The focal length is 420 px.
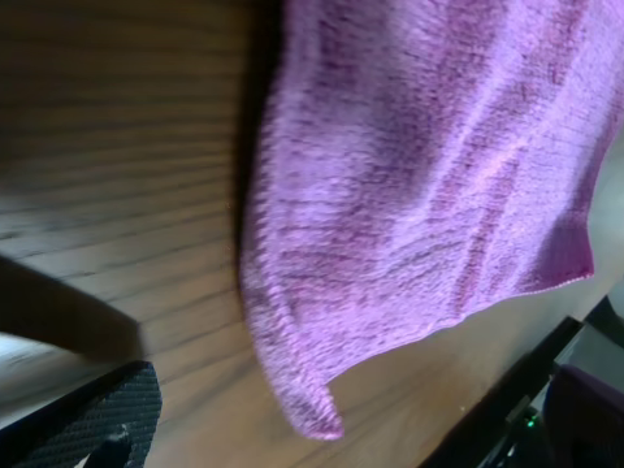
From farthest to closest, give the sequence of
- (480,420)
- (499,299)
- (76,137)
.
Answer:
(480,420) → (499,299) → (76,137)

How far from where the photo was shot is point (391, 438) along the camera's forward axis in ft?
0.821

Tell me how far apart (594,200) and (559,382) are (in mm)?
329

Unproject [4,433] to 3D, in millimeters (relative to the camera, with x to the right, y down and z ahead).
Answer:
(-45, 29, 65)

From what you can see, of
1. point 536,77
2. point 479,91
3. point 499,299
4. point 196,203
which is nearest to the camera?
point 196,203

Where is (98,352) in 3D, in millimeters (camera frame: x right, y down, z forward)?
(-46, 26, 96)

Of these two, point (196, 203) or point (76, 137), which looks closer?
point (76, 137)

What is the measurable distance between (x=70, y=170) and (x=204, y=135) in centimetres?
2.6

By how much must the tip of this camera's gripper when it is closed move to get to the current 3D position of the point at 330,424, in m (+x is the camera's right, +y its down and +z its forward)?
(-0.002, 0.020, 0.023)

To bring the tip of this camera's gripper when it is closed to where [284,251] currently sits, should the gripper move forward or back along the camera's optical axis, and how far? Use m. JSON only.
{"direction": "forward", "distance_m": 0.019}

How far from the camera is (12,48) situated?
2.57 inches

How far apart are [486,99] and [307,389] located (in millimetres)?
115

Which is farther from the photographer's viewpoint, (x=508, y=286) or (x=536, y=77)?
(x=508, y=286)

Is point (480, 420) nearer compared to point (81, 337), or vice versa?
point (81, 337)

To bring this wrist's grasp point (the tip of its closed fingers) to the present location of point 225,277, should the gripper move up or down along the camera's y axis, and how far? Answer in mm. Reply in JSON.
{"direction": "up", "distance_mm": 23}

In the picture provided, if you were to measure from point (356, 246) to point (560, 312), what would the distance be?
1.430ft

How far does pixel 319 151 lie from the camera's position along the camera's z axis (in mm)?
108

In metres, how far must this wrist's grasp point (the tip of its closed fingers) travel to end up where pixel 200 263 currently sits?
0.044

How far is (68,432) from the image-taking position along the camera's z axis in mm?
70

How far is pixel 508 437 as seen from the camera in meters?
0.350

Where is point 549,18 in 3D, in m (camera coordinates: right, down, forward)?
(0.093, -0.085, 0.158)

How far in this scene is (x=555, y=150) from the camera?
0.220 metres

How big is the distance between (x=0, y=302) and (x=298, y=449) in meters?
0.134

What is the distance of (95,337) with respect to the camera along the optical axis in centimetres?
9.4

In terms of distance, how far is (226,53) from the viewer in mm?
86

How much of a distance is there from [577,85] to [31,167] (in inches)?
9.04

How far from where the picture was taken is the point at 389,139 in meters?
0.122
